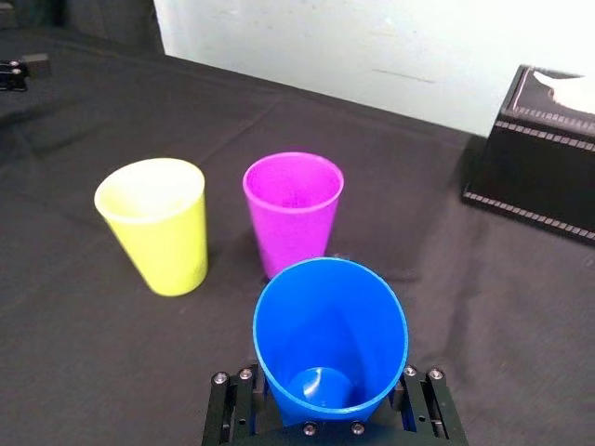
Between pixel 539,31 and pixel 301,318, how far is it (metres)?
approx. 0.638 m
distance from the blue cup seen at 329,340 to pixel 548,242 (metres)?
approx. 0.245 m
From the camera, how far is the blue cup seen at 329,340 (metres)?
approx. 0.185 m
whether pixel 539,31 is farther from the viewer than pixel 542,369
Return a boolean.
true
please estimate depth for pixel 229,148
Report lengths in metres.
approx. 0.414 m
Guess how far pixel 551,214 is from the lens. Report lengths in metres.
approx. 0.314 m
